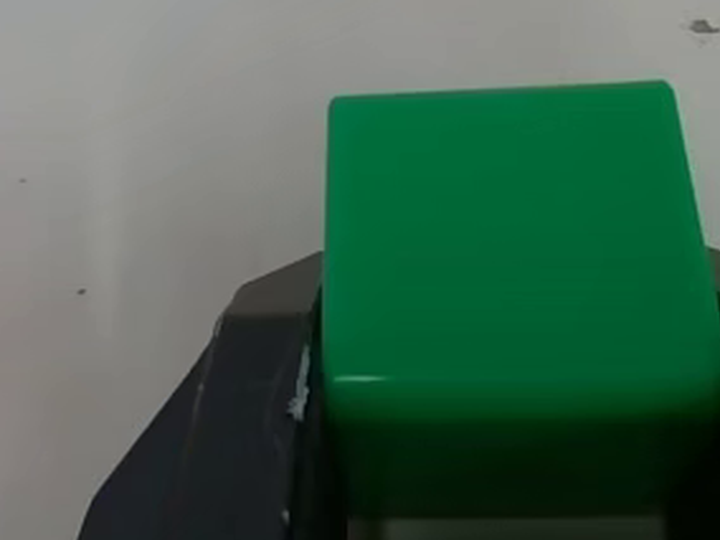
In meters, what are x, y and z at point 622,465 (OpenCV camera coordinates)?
(0.020, 0.015, 0.076)

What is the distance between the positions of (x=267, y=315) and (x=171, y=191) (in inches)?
1.82

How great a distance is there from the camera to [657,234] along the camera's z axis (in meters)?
0.073

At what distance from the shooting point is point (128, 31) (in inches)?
5.14

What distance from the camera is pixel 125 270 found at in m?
0.112

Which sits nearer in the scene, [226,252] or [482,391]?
[482,391]

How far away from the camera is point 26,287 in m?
0.111

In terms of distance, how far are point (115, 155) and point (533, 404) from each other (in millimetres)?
70

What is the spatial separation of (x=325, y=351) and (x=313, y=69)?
0.063 metres

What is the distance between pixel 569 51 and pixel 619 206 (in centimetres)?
5.6

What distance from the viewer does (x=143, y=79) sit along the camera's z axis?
0.126m

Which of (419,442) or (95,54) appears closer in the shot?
(419,442)

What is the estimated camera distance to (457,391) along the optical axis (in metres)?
0.069

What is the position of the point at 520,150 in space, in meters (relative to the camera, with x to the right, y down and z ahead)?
(0.013, -0.009, 0.078)

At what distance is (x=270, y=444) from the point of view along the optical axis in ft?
0.209

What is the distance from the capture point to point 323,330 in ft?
0.238

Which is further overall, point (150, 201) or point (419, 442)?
point (150, 201)

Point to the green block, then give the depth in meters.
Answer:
(510, 249), 0.074 meters
